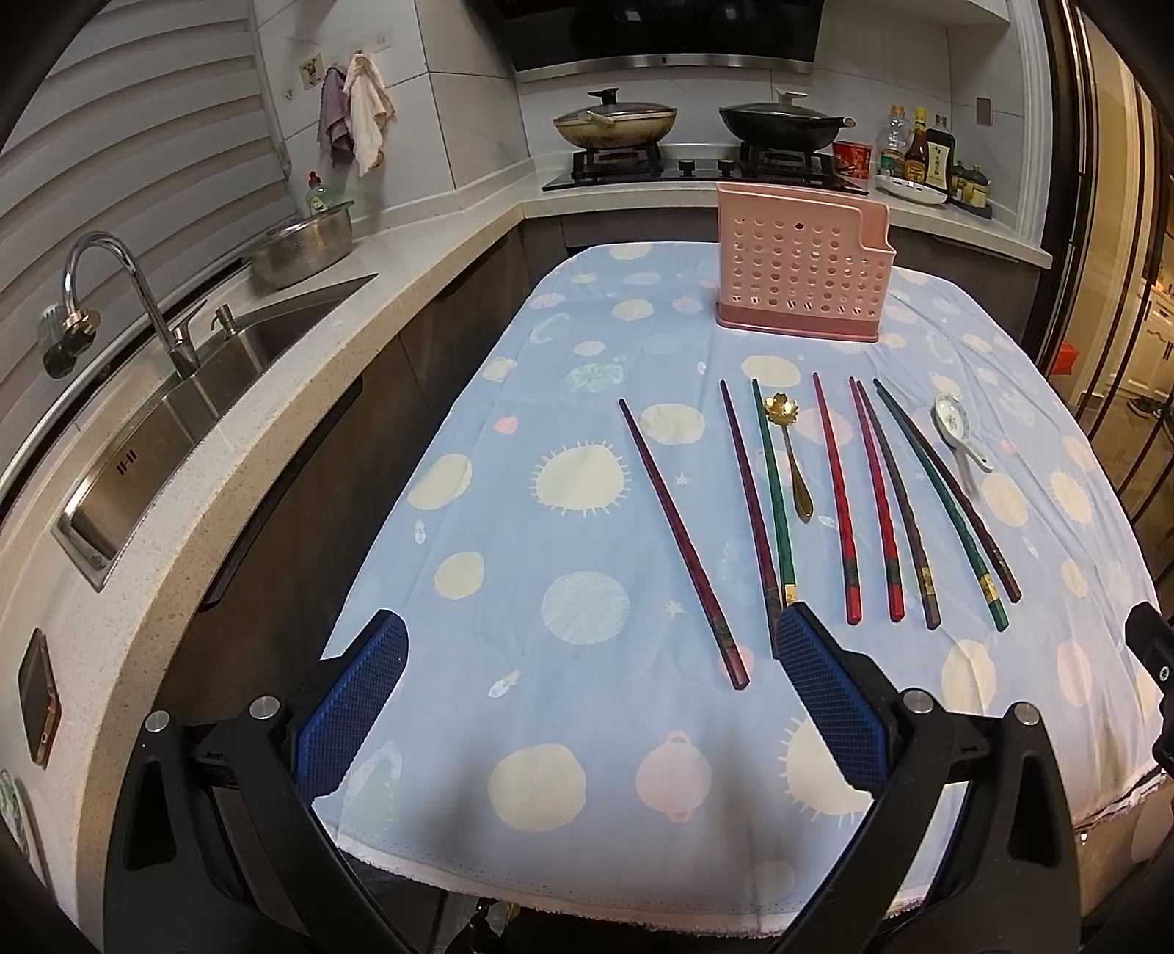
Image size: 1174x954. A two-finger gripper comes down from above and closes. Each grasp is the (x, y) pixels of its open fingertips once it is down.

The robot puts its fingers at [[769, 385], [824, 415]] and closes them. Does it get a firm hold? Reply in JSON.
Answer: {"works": false, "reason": "misses"}

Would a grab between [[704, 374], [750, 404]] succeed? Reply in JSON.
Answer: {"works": false, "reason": "misses"}

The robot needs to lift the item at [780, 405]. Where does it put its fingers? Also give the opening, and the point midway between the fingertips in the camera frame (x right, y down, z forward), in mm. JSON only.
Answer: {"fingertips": [[751, 405], [810, 418]], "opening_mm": 48, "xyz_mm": [151, -51, 329]}

